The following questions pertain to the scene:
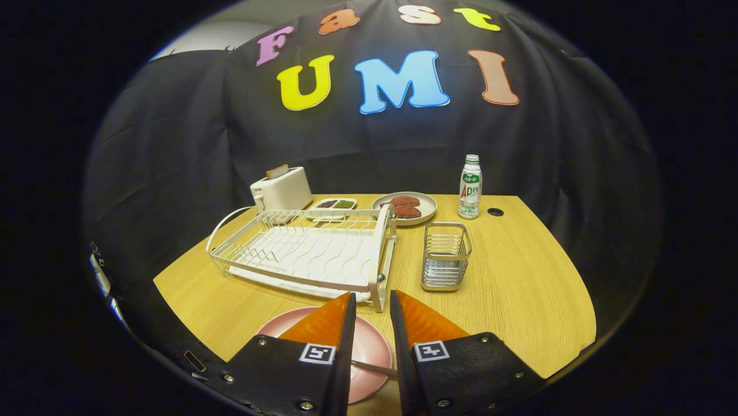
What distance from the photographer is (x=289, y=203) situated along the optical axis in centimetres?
64.6

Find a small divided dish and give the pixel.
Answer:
(333,206)

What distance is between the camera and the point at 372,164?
772 mm

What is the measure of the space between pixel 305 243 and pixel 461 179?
1.505ft

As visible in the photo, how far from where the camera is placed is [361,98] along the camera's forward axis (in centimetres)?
66.5

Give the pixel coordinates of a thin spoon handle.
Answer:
[376,369]

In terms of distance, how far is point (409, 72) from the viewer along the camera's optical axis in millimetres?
557

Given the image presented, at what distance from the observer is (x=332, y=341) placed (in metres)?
0.074

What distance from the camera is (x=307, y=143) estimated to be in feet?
2.640

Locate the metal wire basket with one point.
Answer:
(445,255)

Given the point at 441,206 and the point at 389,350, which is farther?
the point at 441,206

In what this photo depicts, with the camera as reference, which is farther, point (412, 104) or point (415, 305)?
point (412, 104)

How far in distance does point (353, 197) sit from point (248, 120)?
2.457 feet

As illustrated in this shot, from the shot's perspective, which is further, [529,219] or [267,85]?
[267,85]

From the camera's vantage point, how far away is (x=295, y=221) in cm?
64.1

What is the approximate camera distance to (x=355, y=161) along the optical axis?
78.8cm

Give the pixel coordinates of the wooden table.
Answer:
(524, 292)

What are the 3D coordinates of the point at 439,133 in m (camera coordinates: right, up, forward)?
(0.250, 0.307, 0.637)

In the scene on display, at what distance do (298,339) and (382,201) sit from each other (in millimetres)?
602

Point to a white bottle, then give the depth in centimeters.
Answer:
(469,187), 48.2 centimeters

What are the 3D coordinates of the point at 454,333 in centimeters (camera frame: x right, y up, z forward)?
(4.3, -7.2, 7.3)

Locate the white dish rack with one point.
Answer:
[306, 249]

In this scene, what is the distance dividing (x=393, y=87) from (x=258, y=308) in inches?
33.18
